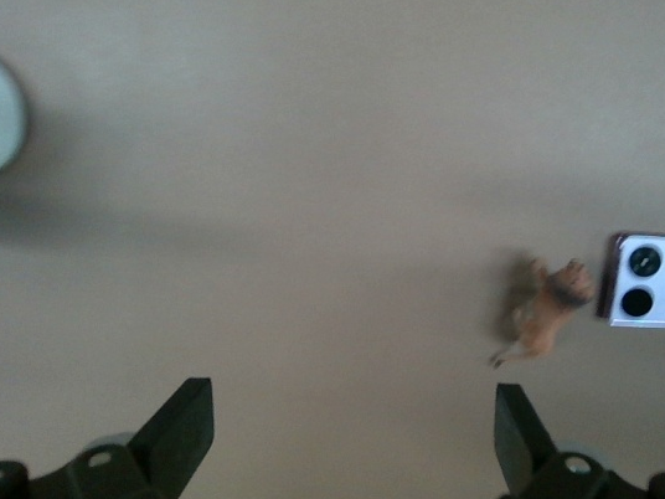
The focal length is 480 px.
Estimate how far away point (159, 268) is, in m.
0.436
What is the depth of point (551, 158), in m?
0.429
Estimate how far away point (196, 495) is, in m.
0.488
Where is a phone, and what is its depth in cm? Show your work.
Position in the image: (649, 267)
Edges: (640, 327), (656, 233)
Apparent size = √((656 - 640)² + (327 - 233)²) = 95 px
Real size ≈ 8.9 cm
Distance from the camera = focal length · real size / apparent size = 480 · 8.9 / 95 = 45.0 cm
